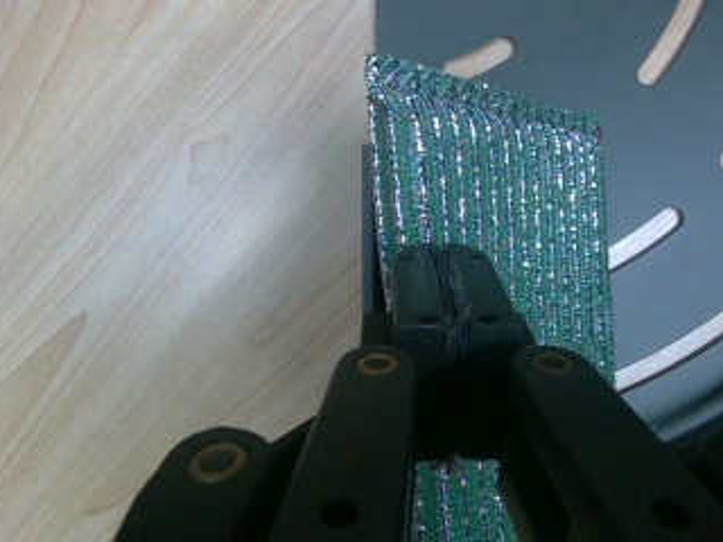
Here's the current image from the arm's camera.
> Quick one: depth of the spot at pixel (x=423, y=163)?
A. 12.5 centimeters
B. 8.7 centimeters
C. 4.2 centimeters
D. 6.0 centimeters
A
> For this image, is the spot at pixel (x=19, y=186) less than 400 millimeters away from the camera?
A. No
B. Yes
B
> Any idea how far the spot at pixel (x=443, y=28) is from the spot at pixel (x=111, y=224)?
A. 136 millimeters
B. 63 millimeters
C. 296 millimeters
A
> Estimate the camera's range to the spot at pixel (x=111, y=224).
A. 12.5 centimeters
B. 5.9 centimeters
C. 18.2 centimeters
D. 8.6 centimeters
C
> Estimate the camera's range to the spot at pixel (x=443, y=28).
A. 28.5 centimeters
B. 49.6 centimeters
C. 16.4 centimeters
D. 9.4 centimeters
C
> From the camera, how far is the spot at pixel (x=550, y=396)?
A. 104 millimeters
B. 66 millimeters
B
